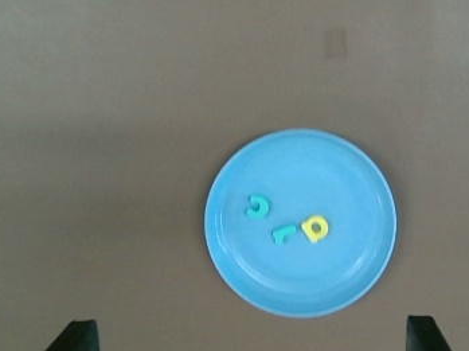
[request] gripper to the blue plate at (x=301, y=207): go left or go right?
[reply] It's right for the blue plate at (x=301, y=207).
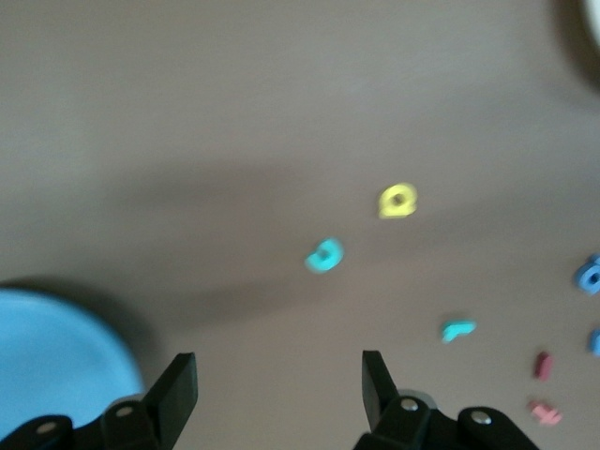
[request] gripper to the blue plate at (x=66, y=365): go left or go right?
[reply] It's left for the blue plate at (x=66, y=365).
